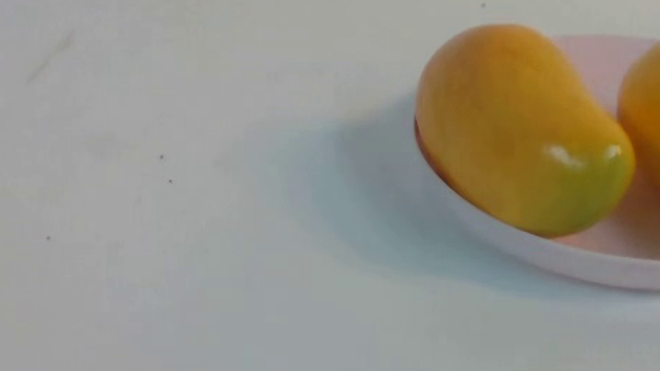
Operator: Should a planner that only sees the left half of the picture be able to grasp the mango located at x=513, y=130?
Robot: no
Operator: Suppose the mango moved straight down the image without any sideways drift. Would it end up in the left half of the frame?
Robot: no
